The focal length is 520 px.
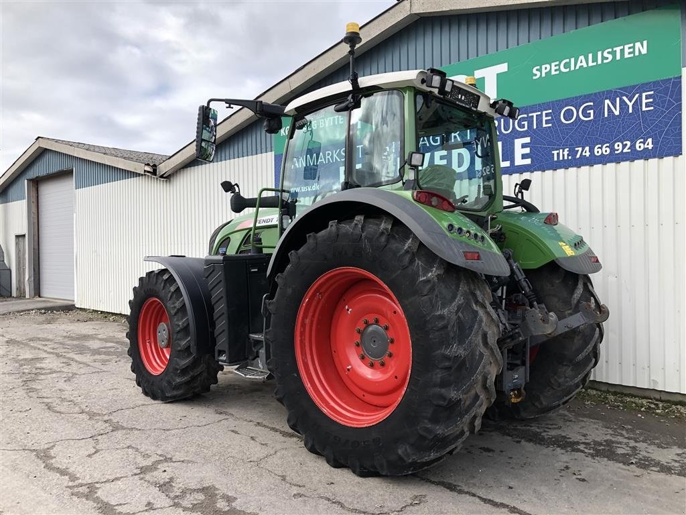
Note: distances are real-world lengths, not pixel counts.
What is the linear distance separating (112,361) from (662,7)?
7.67 metres

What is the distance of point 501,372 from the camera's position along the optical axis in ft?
11.3

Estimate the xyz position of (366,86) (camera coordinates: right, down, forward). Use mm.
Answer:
(169, -1217, 3676)

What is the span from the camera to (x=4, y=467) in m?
3.54

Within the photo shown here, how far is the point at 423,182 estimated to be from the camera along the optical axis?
3.63 m

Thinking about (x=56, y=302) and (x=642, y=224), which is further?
(x=56, y=302)

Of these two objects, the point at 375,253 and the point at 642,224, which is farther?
the point at 642,224

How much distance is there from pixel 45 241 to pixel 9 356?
10.7 meters

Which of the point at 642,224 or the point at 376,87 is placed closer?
the point at 376,87

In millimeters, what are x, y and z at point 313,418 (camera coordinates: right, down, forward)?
(-196, 1053, 3391)

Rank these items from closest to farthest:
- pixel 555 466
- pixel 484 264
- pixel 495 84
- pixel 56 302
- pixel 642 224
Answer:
pixel 484 264 < pixel 555 466 < pixel 642 224 < pixel 495 84 < pixel 56 302

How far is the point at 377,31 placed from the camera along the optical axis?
7.21 meters

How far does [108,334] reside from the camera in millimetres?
9859

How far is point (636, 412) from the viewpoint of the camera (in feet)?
16.0

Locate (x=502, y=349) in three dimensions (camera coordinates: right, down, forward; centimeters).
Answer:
(103, 59, 334)

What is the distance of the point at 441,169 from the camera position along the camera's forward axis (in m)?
3.82

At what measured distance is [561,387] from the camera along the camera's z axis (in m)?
3.96

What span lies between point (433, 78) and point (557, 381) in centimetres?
245

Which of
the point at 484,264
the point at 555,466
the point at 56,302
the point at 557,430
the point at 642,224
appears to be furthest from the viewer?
the point at 56,302

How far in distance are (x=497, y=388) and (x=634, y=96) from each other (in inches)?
139

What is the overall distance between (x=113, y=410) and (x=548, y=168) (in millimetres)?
5189

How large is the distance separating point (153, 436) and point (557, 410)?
3.23 m

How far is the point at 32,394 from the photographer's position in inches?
214
